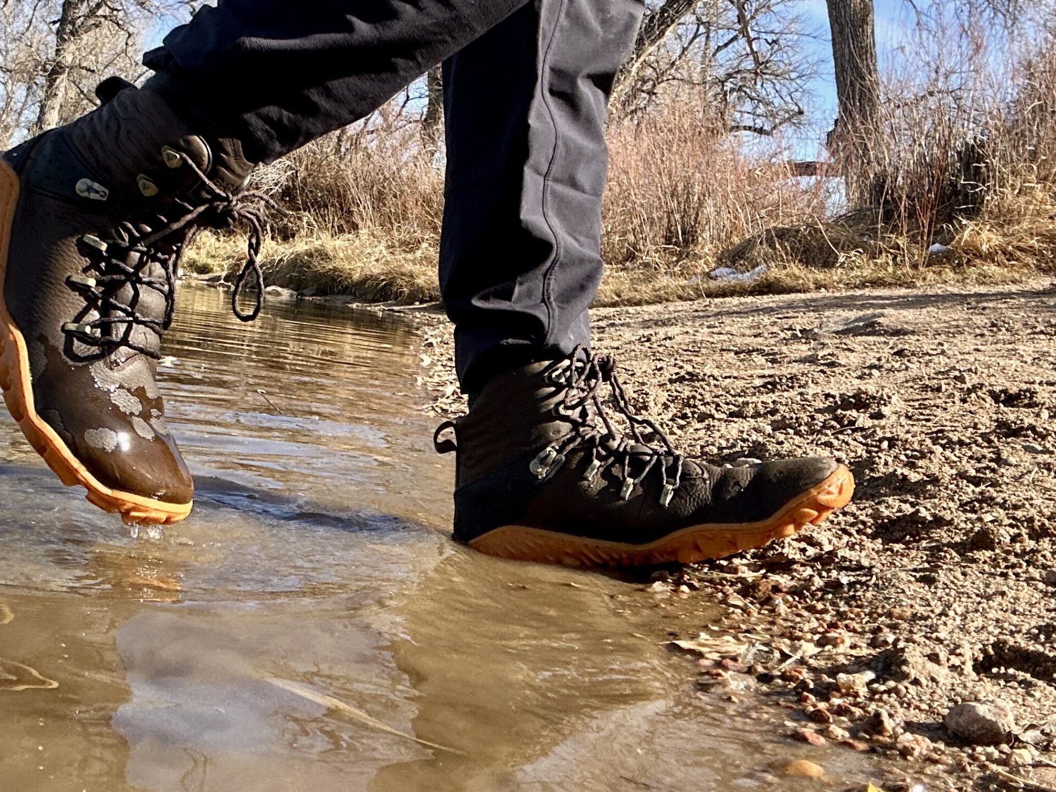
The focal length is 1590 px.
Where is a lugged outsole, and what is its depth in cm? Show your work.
Position in the image: (672, 542)
Endpoints: (468, 545), (849, 500)
Apparent size = sqrt((849 - 468)**2 + (545 - 500)**2) = 384 px
Physical size ~ 28.4 cm
Depth = focal length * physical size / apparent size = 1590 * 28.4 / 384 = 117.6 cm
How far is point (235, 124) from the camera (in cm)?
109.4
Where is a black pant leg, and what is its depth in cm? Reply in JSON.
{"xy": [535, 163], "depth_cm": 121.7}
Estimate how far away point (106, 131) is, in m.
1.151
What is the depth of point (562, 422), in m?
1.228
